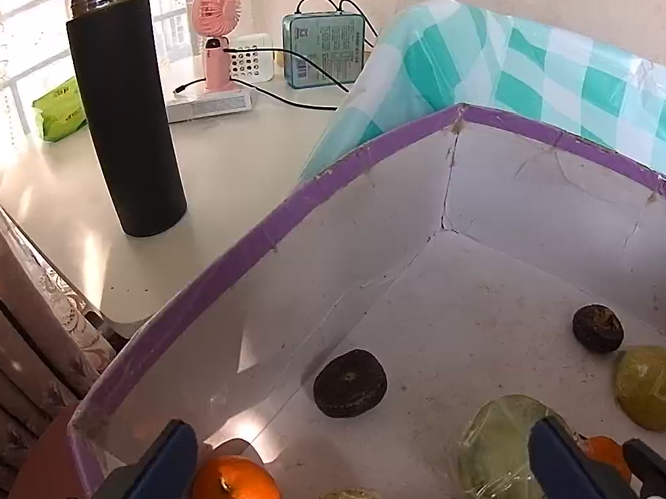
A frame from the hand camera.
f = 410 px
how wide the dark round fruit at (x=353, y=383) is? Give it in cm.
About 4.2 cm.

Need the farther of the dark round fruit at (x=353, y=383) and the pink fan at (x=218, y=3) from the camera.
The pink fan.

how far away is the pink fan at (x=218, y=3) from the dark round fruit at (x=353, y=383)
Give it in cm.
About 57.8 cm.

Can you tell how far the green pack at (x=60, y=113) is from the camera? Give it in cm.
About 48.0 cm.

